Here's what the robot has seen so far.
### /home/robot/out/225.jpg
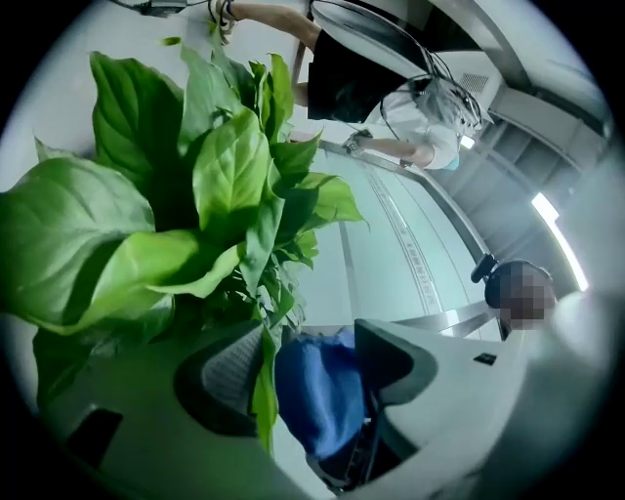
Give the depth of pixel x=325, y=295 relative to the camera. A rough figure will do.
around 62 centimetres
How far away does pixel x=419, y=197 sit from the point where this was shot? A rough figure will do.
around 165 centimetres
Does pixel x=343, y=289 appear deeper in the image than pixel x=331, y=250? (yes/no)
no
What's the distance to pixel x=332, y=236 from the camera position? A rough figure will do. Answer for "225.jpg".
around 84 centimetres
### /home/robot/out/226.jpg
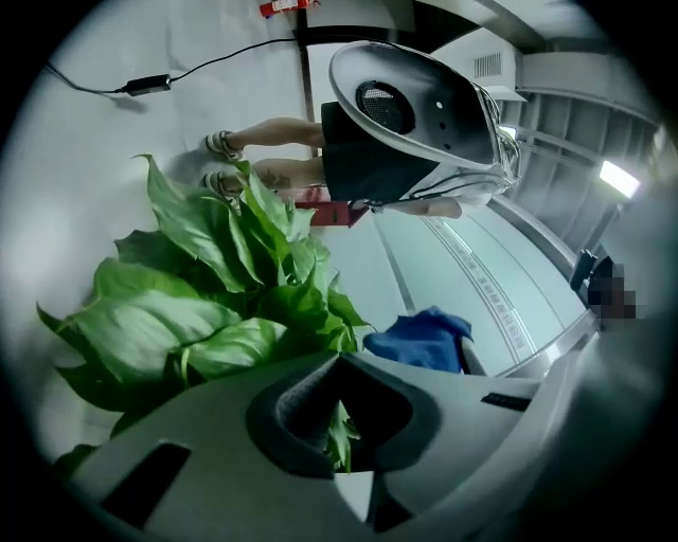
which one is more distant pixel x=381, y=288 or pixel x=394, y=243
pixel x=394, y=243
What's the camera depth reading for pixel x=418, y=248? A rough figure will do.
around 104 centimetres
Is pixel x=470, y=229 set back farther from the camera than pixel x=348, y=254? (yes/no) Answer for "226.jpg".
yes
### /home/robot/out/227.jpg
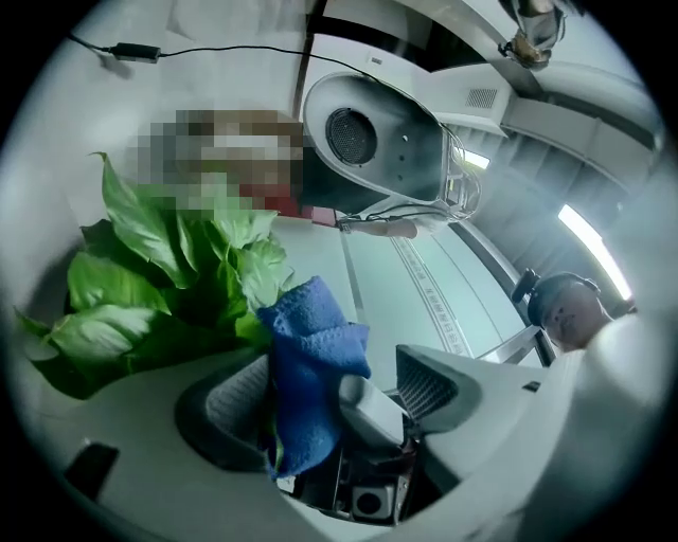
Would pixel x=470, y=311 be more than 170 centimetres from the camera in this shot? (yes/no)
no
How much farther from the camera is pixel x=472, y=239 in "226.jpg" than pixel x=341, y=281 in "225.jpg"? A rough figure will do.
41 centimetres
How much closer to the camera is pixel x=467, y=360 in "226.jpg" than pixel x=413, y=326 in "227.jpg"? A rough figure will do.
67 centimetres
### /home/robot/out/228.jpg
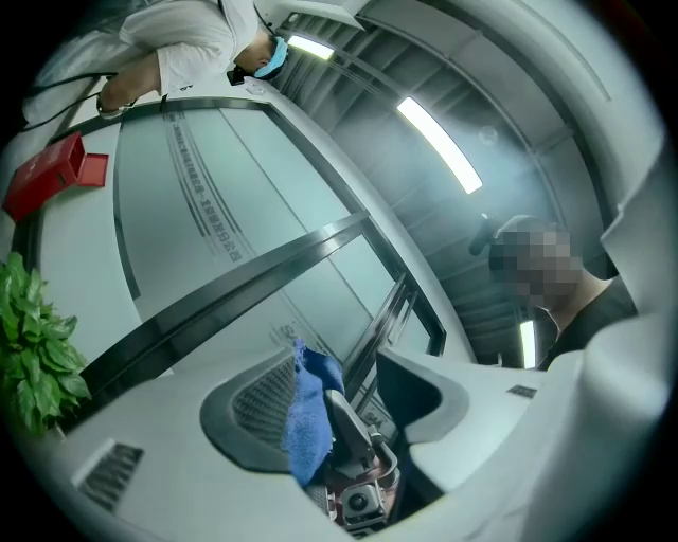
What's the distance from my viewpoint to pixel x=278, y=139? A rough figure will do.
around 148 centimetres
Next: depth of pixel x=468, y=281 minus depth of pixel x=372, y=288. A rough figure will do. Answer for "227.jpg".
around 30 centimetres
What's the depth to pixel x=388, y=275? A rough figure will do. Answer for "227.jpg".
around 104 centimetres
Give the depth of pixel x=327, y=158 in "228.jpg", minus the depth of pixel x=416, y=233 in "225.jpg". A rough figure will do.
68 centimetres
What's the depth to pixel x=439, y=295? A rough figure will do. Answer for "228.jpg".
around 219 centimetres
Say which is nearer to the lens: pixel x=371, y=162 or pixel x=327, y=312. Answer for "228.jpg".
pixel x=327, y=312
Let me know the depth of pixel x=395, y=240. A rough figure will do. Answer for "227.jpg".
around 138 centimetres
